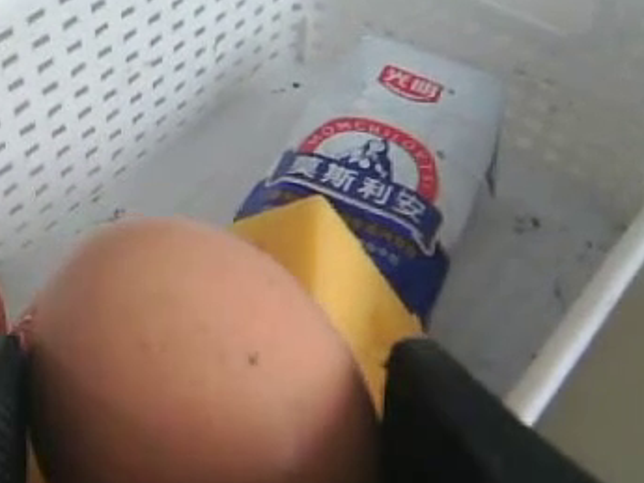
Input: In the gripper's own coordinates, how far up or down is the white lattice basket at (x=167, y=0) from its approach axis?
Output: Up by 2.1 centimetres.
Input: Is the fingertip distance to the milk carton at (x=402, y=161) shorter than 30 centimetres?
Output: Yep.
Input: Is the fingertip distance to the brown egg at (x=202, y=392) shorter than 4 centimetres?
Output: Yep.
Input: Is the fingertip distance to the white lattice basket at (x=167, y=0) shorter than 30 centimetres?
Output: Yep.
